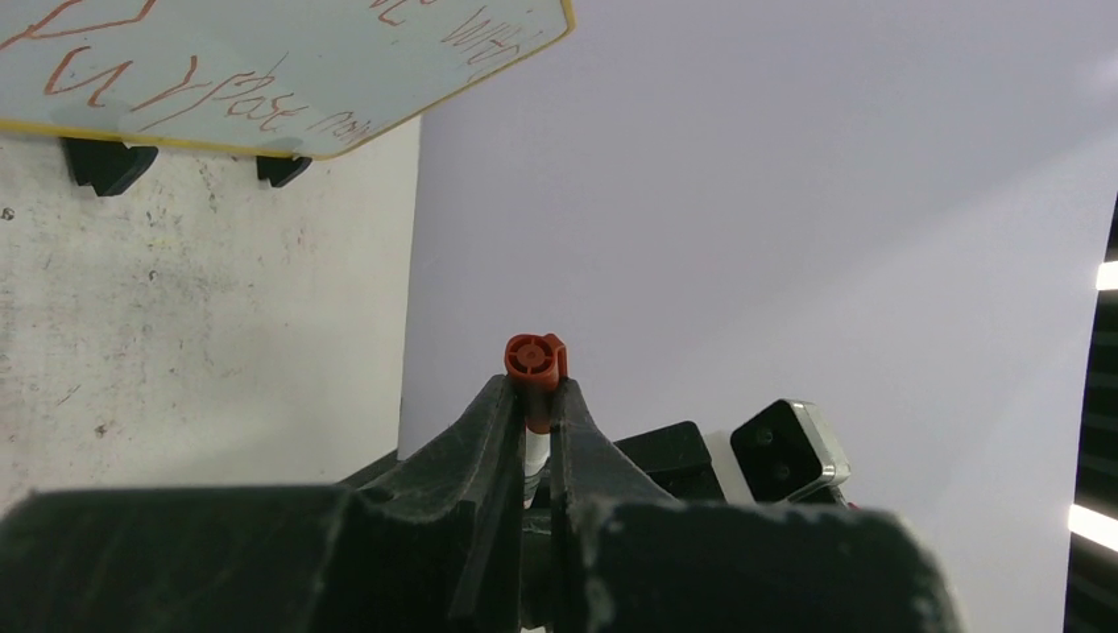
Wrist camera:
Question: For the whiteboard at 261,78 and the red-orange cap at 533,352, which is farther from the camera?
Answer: I think the whiteboard.

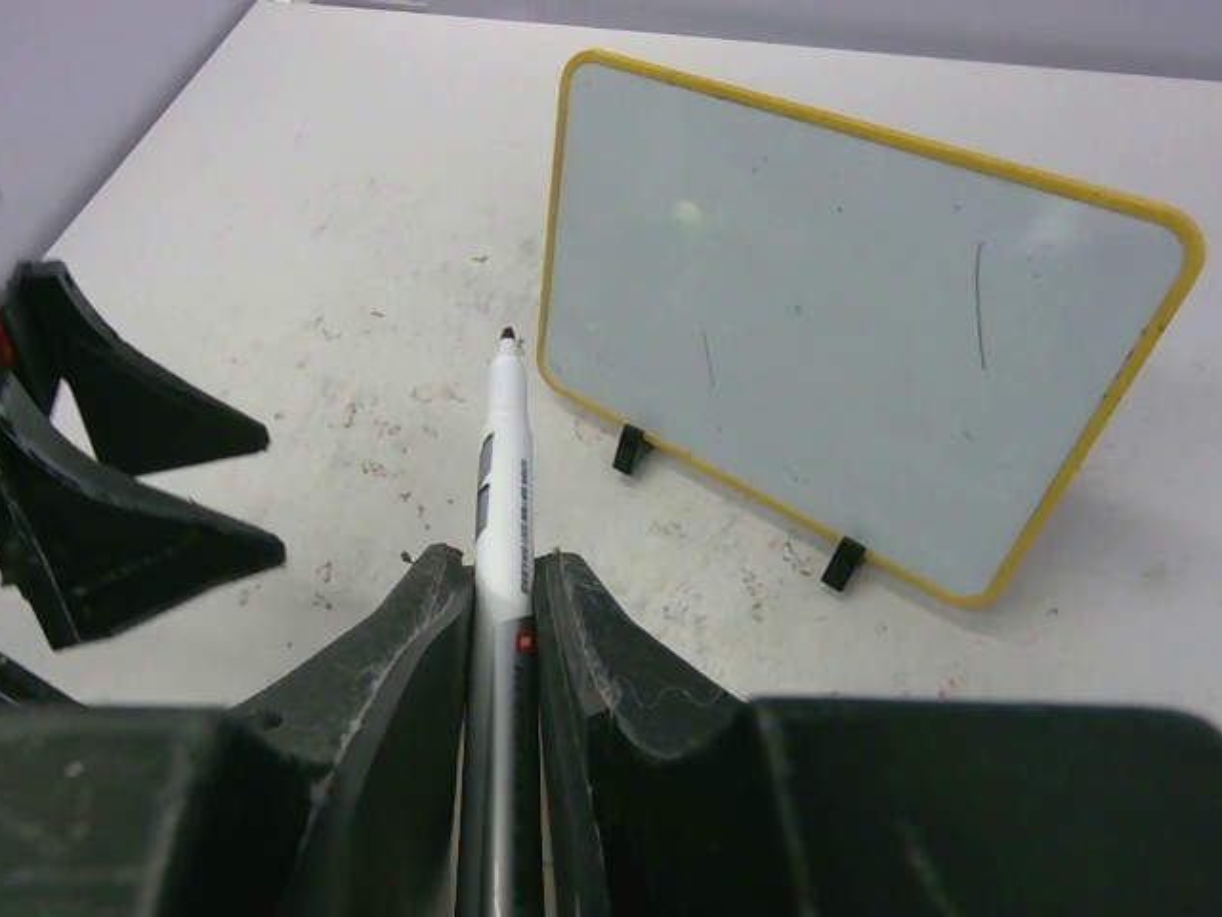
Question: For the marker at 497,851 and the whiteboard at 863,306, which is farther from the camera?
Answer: I think the whiteboard.

